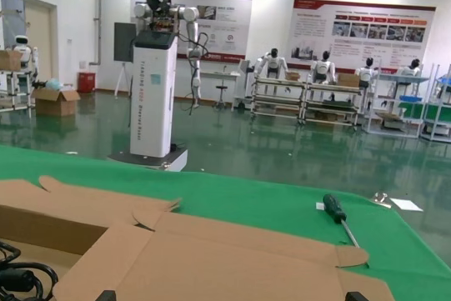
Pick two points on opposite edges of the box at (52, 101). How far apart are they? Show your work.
Actual span ~ 60.5 cm
Opposite edges: (36, 101), (76, 103)
Span in pixels = sqrt((76 - 36)**2 + (103 - 101)**2) = 40 px
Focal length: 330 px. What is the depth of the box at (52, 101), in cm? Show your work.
Depth = focal length * actual span / span in pixels = 330 * 60.5 / 40 = 499.1 cm
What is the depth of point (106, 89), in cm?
715.4
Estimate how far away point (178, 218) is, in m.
0.57
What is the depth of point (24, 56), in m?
4.74
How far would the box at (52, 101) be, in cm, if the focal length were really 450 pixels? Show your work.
Depth = focal length * actual span / span in pixels = 450 * 60.5 / 40 = 680.6 cm
